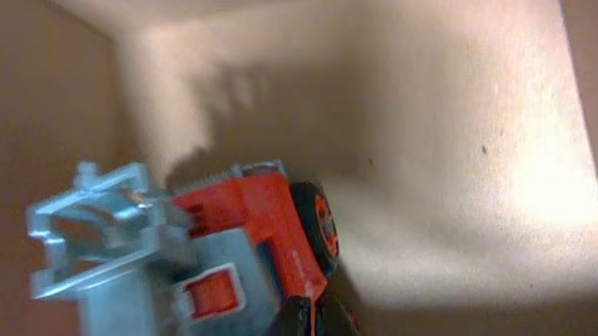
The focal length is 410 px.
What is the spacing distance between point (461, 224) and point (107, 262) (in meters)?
0.120

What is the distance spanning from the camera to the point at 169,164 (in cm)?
16.6

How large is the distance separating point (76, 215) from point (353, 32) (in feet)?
0.384

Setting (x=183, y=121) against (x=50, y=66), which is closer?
(x=50, y=66)

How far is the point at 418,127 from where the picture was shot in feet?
0.511

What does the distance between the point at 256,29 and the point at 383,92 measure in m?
0.057

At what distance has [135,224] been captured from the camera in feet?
0.326

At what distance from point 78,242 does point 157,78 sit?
92mm

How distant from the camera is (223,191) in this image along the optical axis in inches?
4.75

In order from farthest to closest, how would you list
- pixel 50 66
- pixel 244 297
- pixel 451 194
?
pixel 451 194 → pixel 50 66 → pixel 244 297

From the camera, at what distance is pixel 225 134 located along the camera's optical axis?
164mm

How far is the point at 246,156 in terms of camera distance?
0.533ft

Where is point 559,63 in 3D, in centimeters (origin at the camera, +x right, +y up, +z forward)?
(9.7, 3.9, 15.0)

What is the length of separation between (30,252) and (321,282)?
81 mm

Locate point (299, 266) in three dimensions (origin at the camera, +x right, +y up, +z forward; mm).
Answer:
(0, -27, 114)

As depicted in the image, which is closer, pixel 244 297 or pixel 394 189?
pixel 244 297

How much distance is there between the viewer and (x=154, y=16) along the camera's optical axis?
0.530 feet

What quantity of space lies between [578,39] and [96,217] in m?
0.165

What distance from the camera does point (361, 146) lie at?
0.518 ft

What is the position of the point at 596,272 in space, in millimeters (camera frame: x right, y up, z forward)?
(108, -38, 145)

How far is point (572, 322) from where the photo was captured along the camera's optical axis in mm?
145

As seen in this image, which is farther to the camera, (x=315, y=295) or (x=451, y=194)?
(x=451, y=194)

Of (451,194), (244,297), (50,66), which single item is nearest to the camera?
(244,297)
